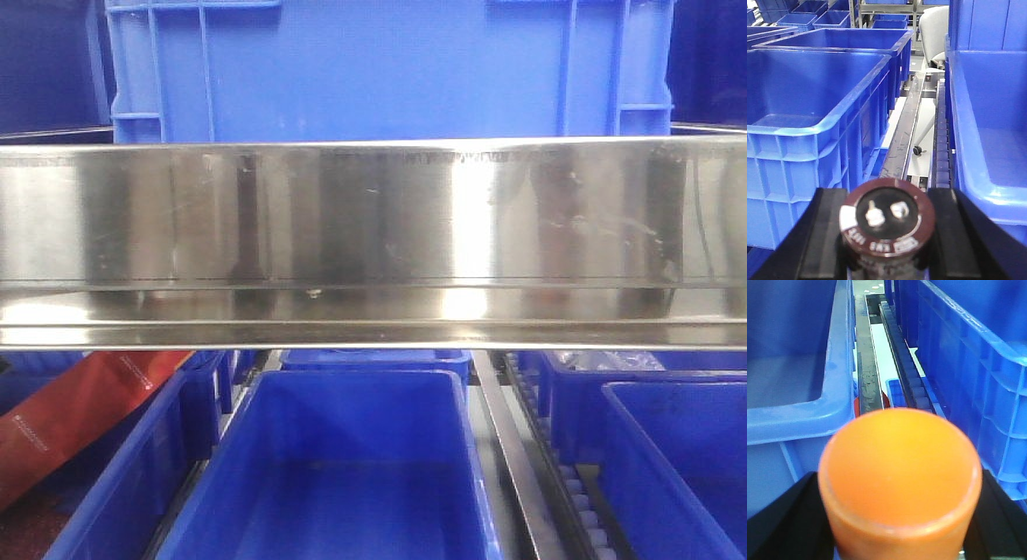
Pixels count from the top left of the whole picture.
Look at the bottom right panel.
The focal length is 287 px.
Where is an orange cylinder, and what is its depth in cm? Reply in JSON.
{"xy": [899, 472], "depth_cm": 7.8}
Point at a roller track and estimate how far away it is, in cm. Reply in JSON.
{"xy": [912, 378], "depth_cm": 51.7}
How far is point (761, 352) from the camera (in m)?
0.554
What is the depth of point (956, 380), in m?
0.362
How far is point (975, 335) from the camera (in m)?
0.291
